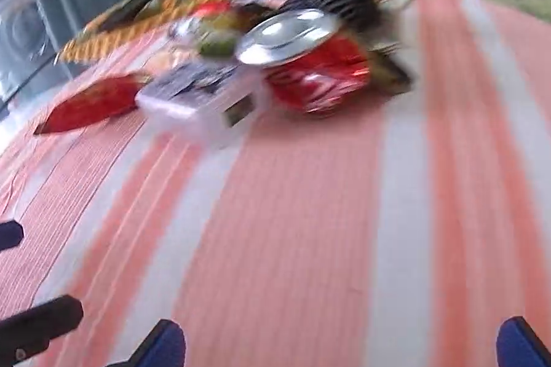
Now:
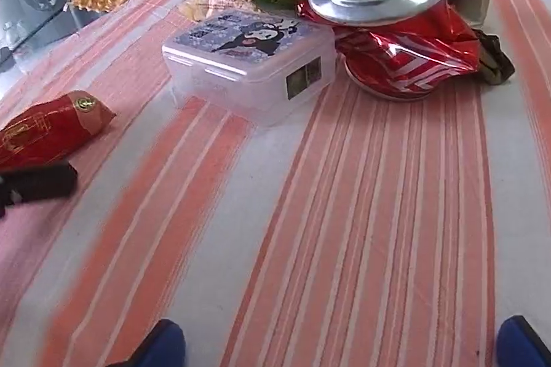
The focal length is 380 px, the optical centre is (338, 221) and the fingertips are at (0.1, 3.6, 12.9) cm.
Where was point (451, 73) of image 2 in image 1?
[348, 91]
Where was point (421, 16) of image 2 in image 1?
[317, 50]
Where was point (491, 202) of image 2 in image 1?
[379, 198]
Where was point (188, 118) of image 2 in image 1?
[159, 151]
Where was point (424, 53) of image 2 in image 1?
[328, 78]
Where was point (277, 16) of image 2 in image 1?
[221, 62]
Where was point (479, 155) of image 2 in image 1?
[375, 158]
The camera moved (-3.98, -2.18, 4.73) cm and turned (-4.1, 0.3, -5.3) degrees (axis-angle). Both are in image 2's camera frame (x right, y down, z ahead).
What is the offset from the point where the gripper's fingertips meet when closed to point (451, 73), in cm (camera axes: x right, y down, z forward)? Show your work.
In image 1: (348, 91)
Lens distortion: too large to triangulate
Estimated depth: about 16.3 cm
Right of the camera: about 5.3 cm
Down from the camera: about -6.9 cm
Offset = (right, down, depth) - fingertips = (5.3, -6.9, 16.3) - (0.1, 3.6, 12.9) = (5.2, -10.5, 3.4) cm
Between the fingers? no
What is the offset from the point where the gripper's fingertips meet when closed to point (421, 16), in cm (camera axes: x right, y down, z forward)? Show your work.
In image 1: (317, 50)
Lens distortion: too large to triangulate
Estimated depth: about 14.8 cm
Right of the camera: about 3.7 cm
Down from the camera: about -9.1 cm
Offset = (right, down, depth) - fingertips = (3.7, -9.1, 14.8) - (0.1, 3.6, 12.9) = (3.6, -12.7, 1.9) cm
Between the fingers? no
